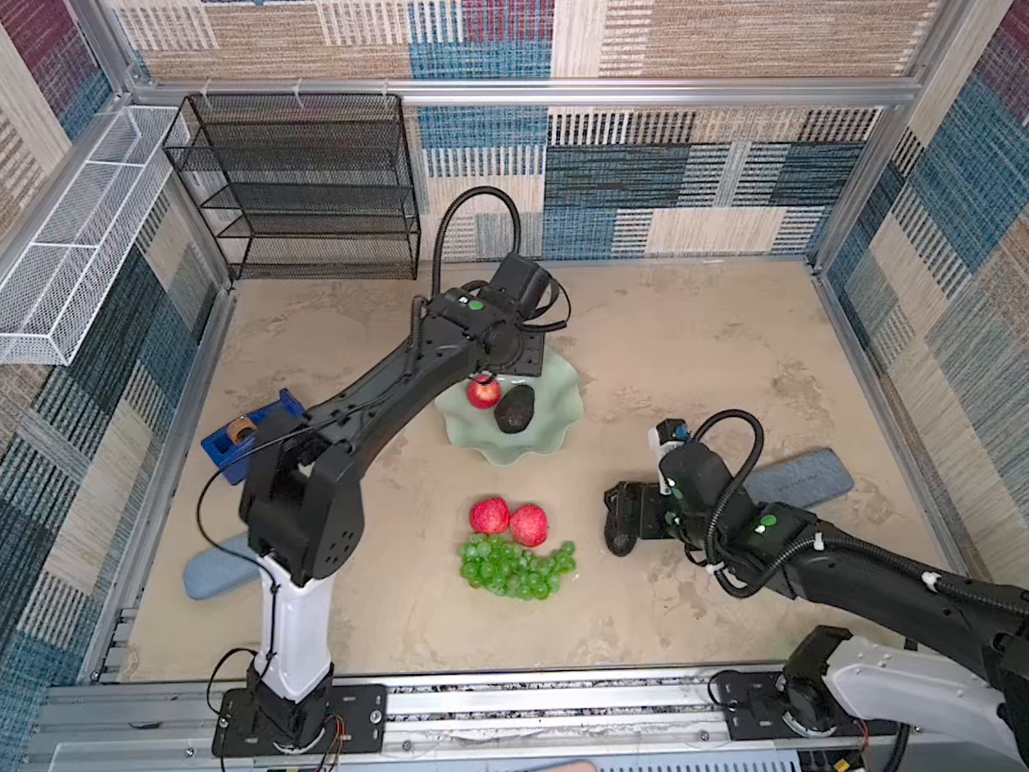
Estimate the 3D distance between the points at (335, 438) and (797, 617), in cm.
67.7
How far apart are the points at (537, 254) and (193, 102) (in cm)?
65.6
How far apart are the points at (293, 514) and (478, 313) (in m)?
0.256
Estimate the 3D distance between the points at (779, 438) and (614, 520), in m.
0.369
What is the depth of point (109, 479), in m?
0.902
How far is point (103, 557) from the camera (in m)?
0.886
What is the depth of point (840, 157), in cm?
109.8
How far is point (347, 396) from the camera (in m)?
0.544
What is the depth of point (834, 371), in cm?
107.9
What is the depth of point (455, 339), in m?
0.608
